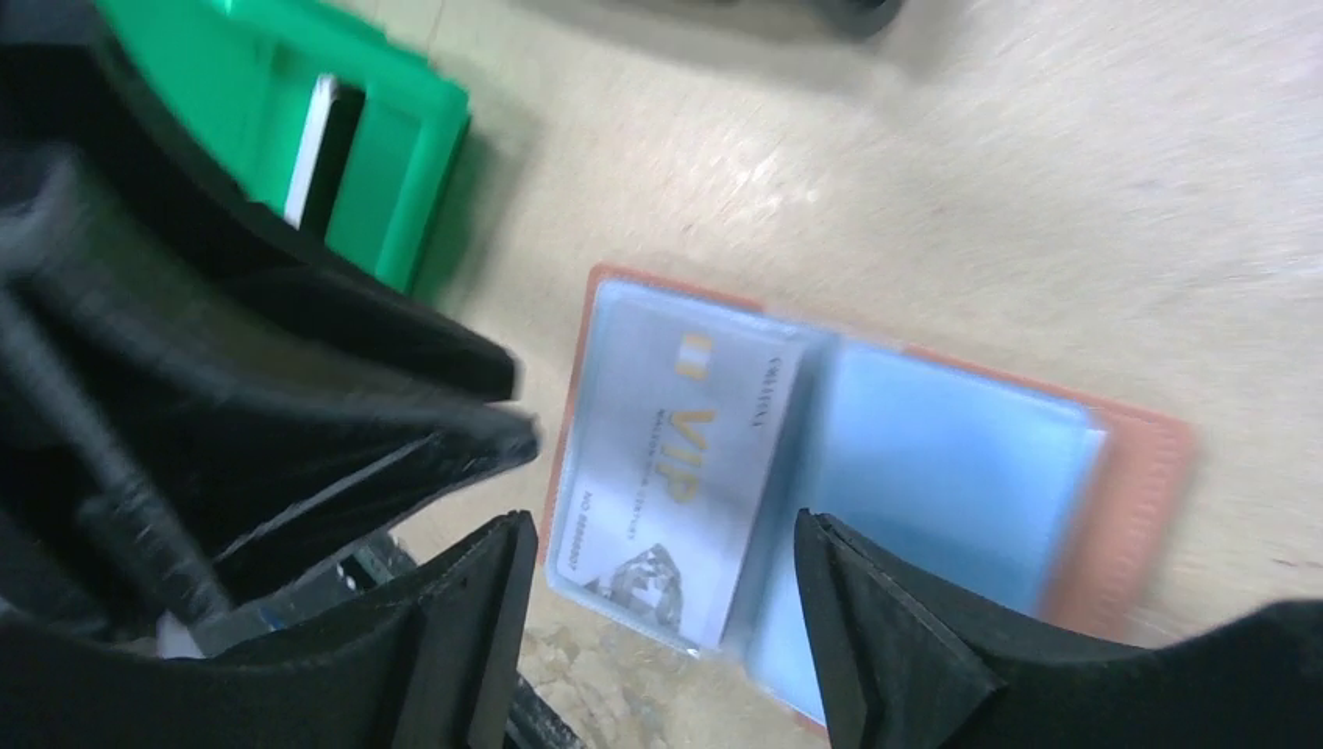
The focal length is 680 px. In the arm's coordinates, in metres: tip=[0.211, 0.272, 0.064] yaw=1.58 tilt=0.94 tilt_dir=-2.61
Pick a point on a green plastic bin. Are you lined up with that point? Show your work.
Green plastic bin: at (231, 55)
Going straight down, the gripper lands at: (739, 481)
Error right in the image: about -0.255 m
Error up in the image: about 0.170 m
Image right, in the arm's axes = (cos(yaw), sin(yaw)) = (cos(1.58), sin(1.58)) = (-0.009, 1.000)
Image up, in the arm's axes = (-sin(yaw), cos(yaw)) = (-1.000, -0.009)
Move = error right * image right + error up * image up = -0.255 * (-0.009, 1.000) + 0.170 * (-1.000, -0.009) = (-0.168, -0.257) m
Goal = tip + move = (0.211, 0.272) + (-0.168, -0.257) = (0.043, 0.015) m
Distance to move = sqrt((-0.168)^2 + (-0.257)^2) = 0.307 m
Lined up (within 0.02 m)? 0.307 >= 0.02, so no
